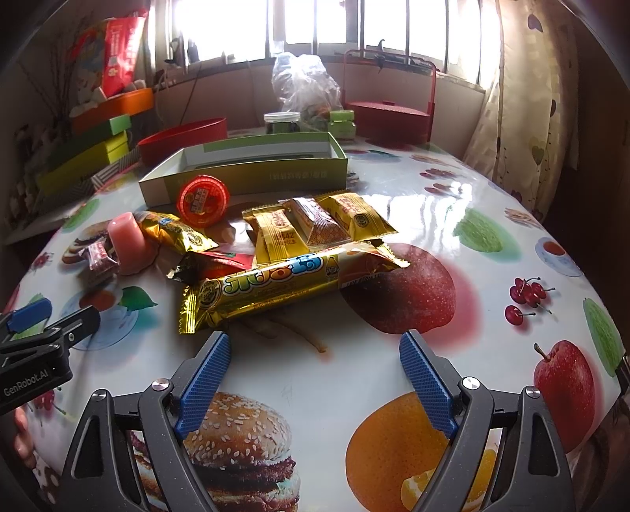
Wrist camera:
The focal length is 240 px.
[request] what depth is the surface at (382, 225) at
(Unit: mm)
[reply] Maybe 179 mm.
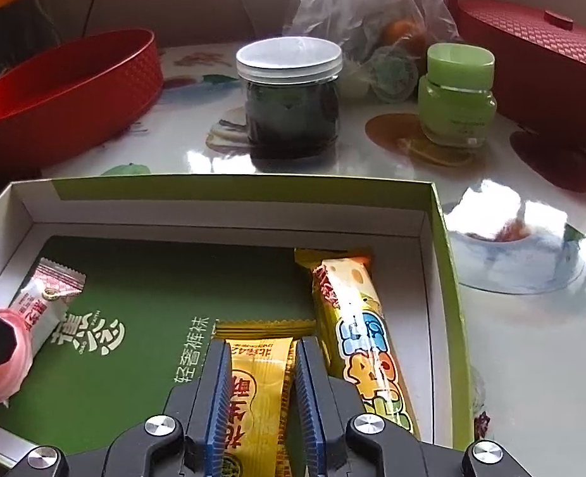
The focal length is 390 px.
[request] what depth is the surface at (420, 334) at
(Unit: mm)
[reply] Maybe 155 mm.
